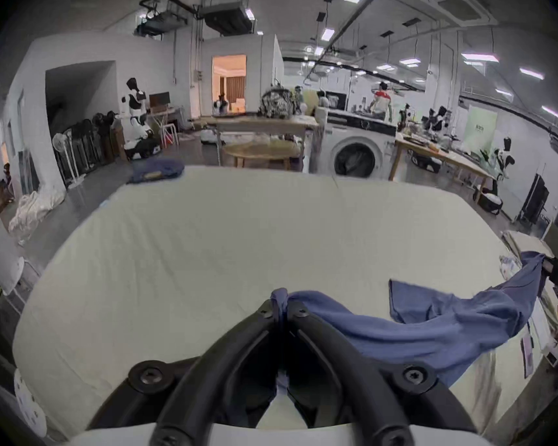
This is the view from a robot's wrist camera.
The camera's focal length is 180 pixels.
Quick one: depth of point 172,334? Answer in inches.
10.5 in
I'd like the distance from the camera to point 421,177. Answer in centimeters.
307.6 cm
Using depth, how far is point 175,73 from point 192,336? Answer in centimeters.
647.1 cm
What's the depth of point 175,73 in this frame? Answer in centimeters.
373.5 cm
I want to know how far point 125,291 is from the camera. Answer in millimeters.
304 mm
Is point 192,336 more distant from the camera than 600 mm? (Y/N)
N
